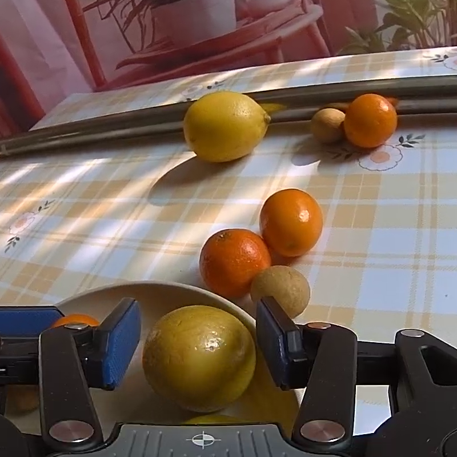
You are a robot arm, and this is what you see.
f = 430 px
Which side of the small tan fruit at [327, 122] needs a block so the yellow fruit at [225, 125] can't slide sideways into it, right or left, from the camera's view?

Left

To get the small tan fruit at [327, 122] sliding toward the yellow fruit at [225, 125], which side of it do I hit, right or left, camera view?

Right

